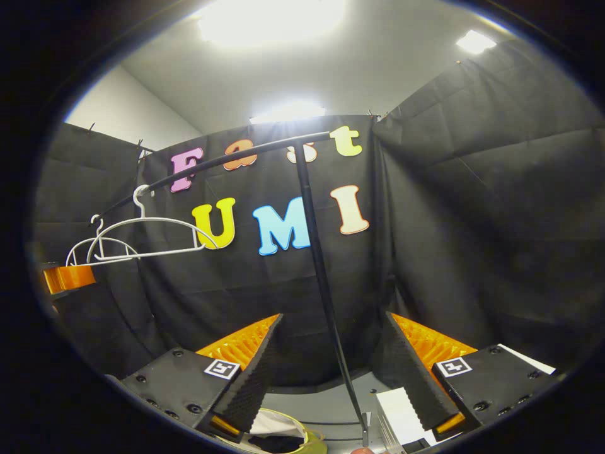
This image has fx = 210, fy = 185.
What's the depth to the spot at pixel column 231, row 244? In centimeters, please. 108.5 centimeters
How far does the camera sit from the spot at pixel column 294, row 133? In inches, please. 48.4 inches
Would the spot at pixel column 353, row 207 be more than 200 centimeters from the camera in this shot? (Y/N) N
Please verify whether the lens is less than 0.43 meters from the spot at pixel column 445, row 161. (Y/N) N
